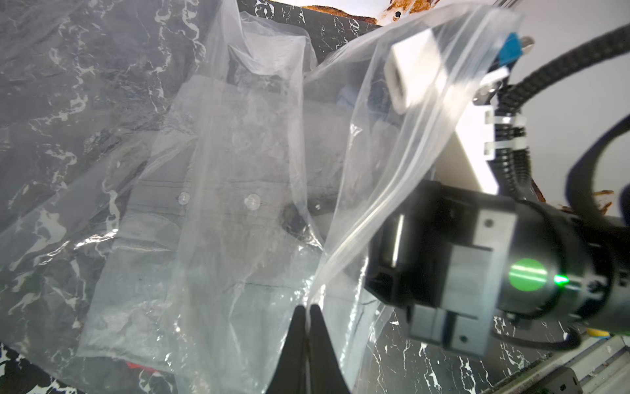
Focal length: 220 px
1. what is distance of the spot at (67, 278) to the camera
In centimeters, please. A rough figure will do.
Estimated at 22 centimeters.
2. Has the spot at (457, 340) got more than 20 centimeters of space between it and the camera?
No
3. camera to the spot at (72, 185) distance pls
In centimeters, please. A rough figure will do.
Roughly 24 centimeters from the viewpoint.
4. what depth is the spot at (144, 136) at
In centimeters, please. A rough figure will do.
Around 28 centimeters.
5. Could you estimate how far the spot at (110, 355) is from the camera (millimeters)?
Approximately 210 millimeters.
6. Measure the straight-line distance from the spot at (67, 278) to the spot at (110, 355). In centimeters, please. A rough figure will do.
The distance is about 8 centimeters.
